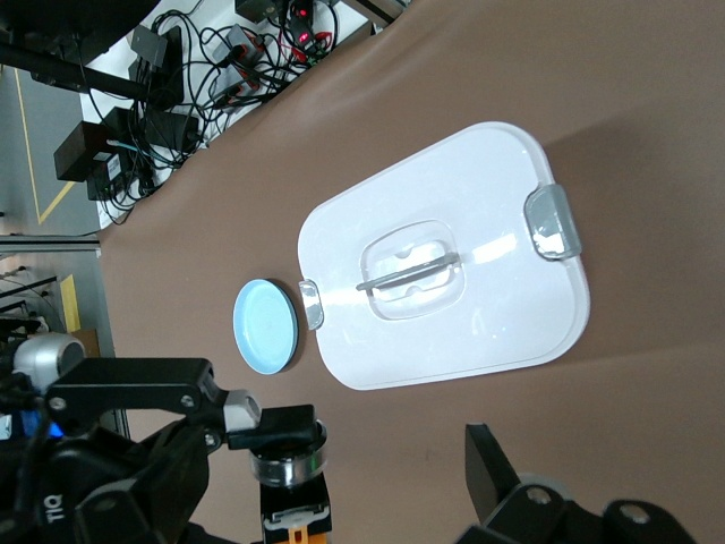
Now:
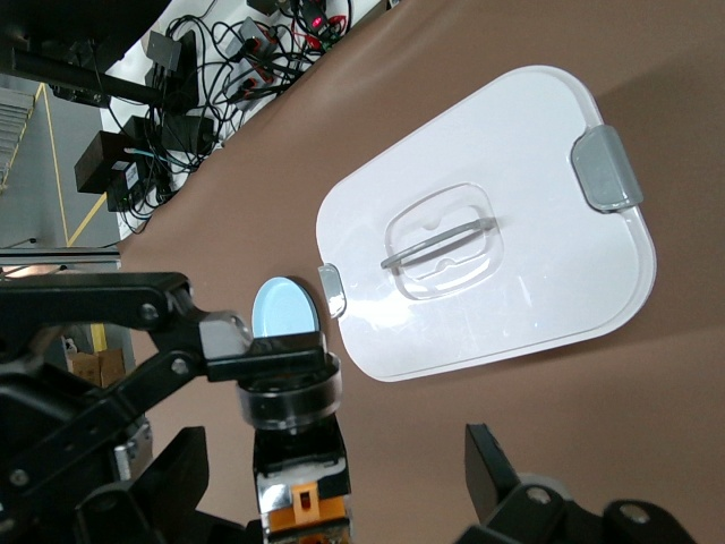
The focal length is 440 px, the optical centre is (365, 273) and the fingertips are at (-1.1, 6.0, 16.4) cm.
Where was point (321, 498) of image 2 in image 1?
[309, 534]
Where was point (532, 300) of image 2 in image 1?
[487, 330]
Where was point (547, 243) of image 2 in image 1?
[501, 281]
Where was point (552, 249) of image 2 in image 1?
[505, 287]
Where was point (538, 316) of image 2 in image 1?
[491, 344]
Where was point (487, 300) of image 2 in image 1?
[448, 326]
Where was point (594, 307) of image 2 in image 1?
[537, 340]
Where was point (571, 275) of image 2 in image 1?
[520, 311]
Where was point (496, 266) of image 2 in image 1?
[457, 297]
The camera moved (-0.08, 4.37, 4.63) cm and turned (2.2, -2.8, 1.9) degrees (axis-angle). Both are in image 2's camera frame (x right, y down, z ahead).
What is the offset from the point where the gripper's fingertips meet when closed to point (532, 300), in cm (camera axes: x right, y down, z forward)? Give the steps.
Same point in image 1: (487, 330)
Lens distortion: small
Without the rotation = (487, 330) rotated by (-2.2, 2.8, -1.9) degrees = (513, 344)
Shift in y = 344 − 300 = 44 px
Pixels from centre = 344 − 273 = 71 px
Depth = (focal length × move down − pixels from centre × move ahead) / shift = (440 × 4.37 − 71 × 4.63) / 44 = (1922.8 − 328.73) / 44 = 1594.07 / 44 = 36.2 cm
Right of the camera = (x − centre x) × depth / focal length = (532 − 365) × 36.2 / 440 = 13.7 cm
Down from the camera = (y − centre y) × depth / focal length = (300 − 273) × 36.2 / 440 = 2.2 cm
From the fingertips = (right, down, depth) − fingertips = (13.7, 2.2, 36.2) − (-1.1, 6.0, 16.4) = (14.8, -3.8, 19.8) cm
If I closed now, would that point be between the fingertips? no
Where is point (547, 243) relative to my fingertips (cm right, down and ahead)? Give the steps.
Same point in image 1: (501, 281)
Lens distortion: small
Without the rotation = (501, 281) rotated by (-2.2, 2.8, -1.9) degrees = (526, 293)
Shift in y = 293 − 243 = 50 px
Pixels from centre = 293 − 273 = 20 px
Depth = (focal length × move down − pixels from centre × move ahead) / shift = (440 × 4.37 − 20 × 4.63) / 50 = (1922.8 − 92.6) / 50 = 1830.2 / 50 = 36.6 cm
Right of the camera ≈ 15.3 cm
Down from the camera ≈ -2.6 cm
From the fingertips = (right, down, depth) − fingertips = (15.3, -2.6, 36.6) − (-1.1, 6.0, 16.4) = (16.4, -8.6, 20.2) cm
If I closed now, would that point be between the fingertips? no
